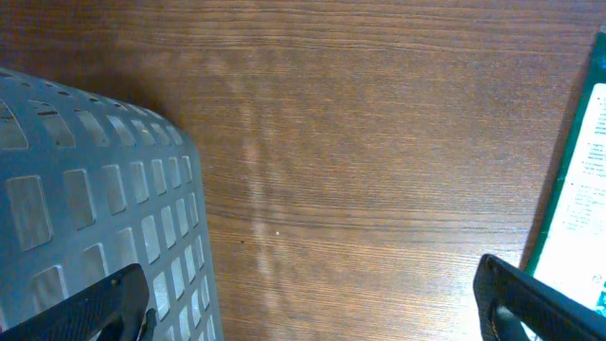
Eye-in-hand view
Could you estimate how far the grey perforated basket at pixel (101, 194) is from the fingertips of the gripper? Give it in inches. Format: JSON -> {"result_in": 5}
